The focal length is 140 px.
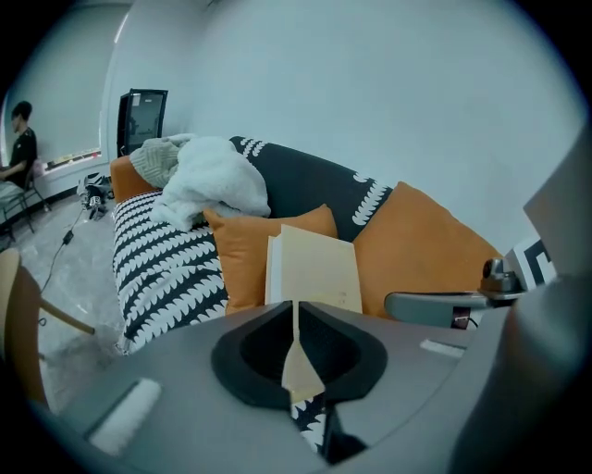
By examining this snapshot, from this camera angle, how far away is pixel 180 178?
304mm

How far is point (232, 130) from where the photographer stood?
72.3cm

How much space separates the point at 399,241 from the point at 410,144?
349mm

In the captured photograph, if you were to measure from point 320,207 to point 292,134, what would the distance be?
383 mm

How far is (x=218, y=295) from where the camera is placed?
0.239 m

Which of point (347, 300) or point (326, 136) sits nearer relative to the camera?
point (347, 300)

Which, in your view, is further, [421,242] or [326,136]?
[326,136]

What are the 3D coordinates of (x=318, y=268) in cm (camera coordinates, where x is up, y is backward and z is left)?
(-4.6, -18.5, -3.2)

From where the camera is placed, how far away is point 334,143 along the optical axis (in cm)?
46.3

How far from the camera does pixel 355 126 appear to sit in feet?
1.311

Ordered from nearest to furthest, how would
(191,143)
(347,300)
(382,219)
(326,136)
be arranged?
1. (347,300)
2. (382,219)
3. (191,143)
4. (326,136)

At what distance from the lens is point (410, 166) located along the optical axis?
1.148 feet

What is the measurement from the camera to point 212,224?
0.608ft

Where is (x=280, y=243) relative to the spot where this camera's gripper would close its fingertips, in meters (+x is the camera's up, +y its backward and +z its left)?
(0.041, -0.060, 0.025)

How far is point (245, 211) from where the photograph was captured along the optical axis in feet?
1.352

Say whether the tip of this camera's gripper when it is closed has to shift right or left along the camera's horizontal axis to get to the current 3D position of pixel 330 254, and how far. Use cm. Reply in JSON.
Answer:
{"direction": "right", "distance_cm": 4.6}

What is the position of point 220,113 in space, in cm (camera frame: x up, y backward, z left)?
(86.4, -74.1, 52.9)

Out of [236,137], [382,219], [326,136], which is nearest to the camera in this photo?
[382,219]

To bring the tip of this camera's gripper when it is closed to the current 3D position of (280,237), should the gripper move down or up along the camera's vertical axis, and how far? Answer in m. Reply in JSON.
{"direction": "up", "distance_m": 0.049}

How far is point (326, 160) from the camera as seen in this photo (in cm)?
47.3

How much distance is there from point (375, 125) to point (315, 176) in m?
0.278

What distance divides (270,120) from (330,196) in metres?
0.508

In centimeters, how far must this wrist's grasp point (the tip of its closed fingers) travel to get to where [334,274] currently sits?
10.1

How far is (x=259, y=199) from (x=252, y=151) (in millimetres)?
316

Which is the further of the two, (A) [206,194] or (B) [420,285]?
(A) [206,194]

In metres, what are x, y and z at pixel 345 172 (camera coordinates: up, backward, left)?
(0.206, -0.429, -0.169)

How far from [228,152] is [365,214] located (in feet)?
1.485
